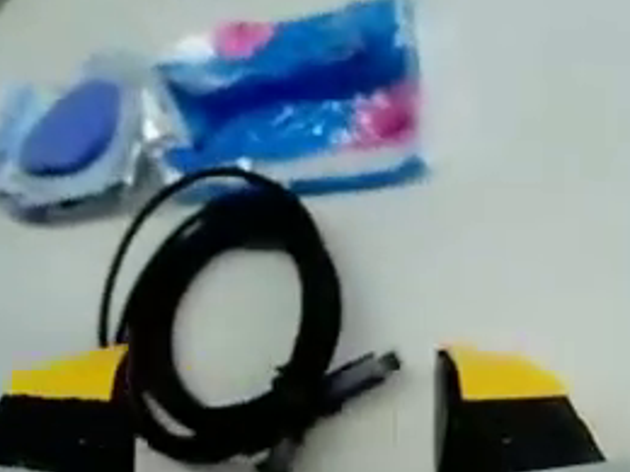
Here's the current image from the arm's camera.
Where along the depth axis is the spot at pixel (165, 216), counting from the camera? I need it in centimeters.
23.8 cm.

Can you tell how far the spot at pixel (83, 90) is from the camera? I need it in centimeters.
It's 31.5 cm away.

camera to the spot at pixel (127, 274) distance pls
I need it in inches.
Estimated at 9.1 in.

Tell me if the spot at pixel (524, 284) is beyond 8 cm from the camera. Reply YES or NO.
YES

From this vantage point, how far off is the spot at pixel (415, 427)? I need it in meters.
0.145 m or so.

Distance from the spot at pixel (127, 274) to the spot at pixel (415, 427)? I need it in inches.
Roughly 5.9 in in a straight line.

